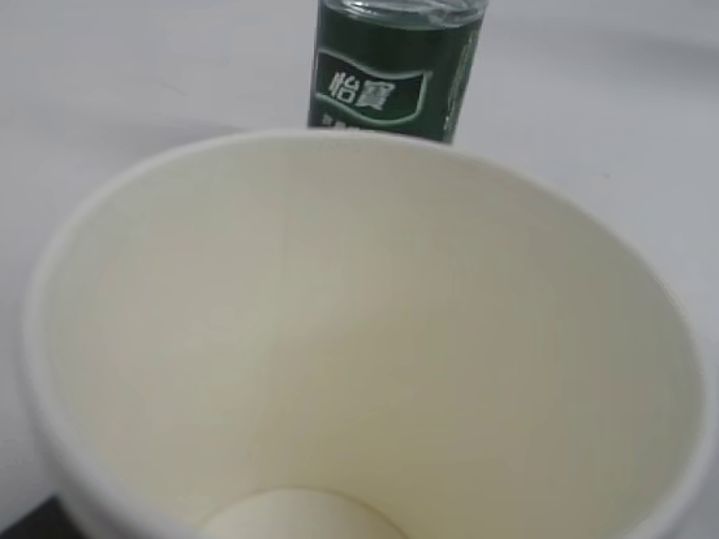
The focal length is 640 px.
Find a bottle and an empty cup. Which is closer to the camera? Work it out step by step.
Bottle: at (396, 64), depth ~ 20.6 cm
Empty cup: at (370, 378), depth ~ 12.9 cm
Comparison: 12.9 < 20.6
Closer to the camera: empty cup
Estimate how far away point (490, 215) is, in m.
0.10
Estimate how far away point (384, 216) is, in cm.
11.2
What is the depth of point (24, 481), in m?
0.16
